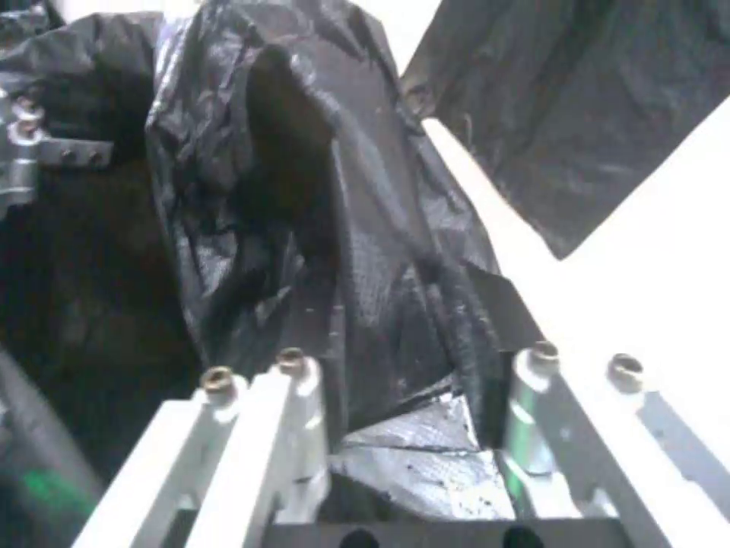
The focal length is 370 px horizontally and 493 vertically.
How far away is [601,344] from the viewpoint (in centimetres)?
37.8

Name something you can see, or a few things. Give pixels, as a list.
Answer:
- trash bag [358,250]

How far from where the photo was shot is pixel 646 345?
0.355 metres

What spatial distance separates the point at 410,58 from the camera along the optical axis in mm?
384
